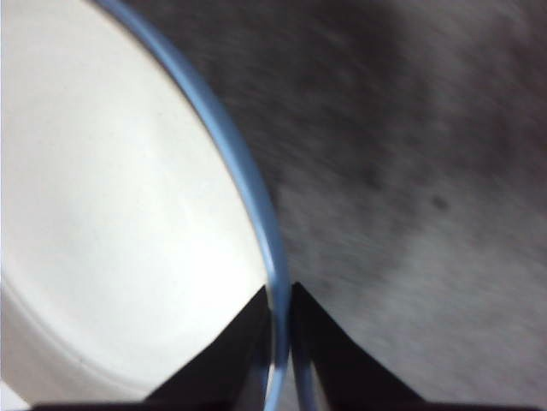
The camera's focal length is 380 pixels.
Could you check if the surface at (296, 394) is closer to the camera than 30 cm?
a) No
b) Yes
b

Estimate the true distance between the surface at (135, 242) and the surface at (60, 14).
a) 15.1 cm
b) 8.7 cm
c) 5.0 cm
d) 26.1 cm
b

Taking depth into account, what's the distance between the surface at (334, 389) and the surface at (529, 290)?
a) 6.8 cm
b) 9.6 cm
b

